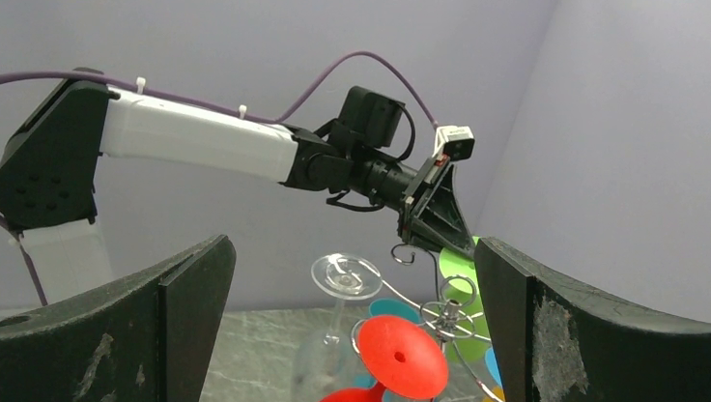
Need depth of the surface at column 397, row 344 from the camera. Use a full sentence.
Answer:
Looking through the camera, the surface at column 397, row 344 is about 12.7 in away.
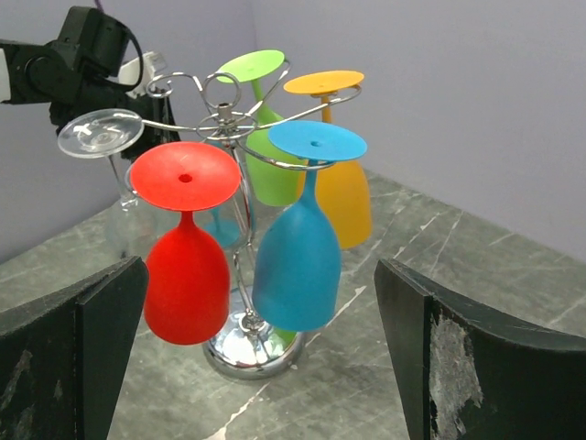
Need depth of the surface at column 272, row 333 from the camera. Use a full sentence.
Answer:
Looking through the camera, the surface at column 272, row 333 is about 21.2 in away.
